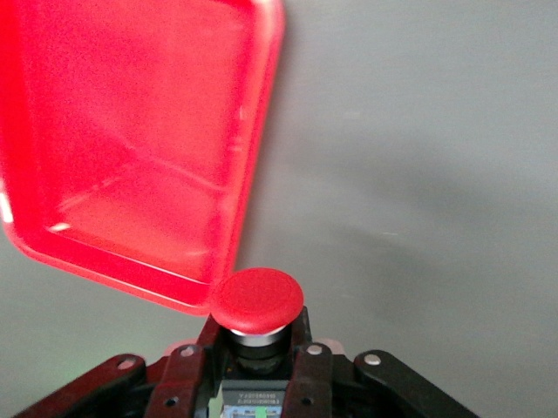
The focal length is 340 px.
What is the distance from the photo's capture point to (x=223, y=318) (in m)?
0.129

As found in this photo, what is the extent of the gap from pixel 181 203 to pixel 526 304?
35.6cm

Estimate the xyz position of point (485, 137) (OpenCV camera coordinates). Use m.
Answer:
(0.163, -0.061, 0.269)

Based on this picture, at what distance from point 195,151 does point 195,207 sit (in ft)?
0.199

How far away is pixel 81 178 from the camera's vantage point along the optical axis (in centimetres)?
36.5

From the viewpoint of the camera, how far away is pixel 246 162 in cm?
29.7

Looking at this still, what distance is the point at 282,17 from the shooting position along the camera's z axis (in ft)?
0.858

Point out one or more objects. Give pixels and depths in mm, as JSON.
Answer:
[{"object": "red-capped button", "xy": [259, 299], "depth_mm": 133}]

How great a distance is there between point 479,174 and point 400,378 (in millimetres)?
238

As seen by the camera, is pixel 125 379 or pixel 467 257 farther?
pixel 467 257

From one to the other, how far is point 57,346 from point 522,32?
66.6 centimetres

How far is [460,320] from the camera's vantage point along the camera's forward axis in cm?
34.7

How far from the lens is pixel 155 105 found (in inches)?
12.27

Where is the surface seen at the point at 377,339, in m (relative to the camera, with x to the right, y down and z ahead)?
(0.107, 0.143, 0.379)

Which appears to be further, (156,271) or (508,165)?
(156,271)

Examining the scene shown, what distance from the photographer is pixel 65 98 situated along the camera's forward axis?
1.073ft

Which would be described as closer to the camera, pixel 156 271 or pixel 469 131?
pixel 469 131

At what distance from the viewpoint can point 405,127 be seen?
278 millimetres
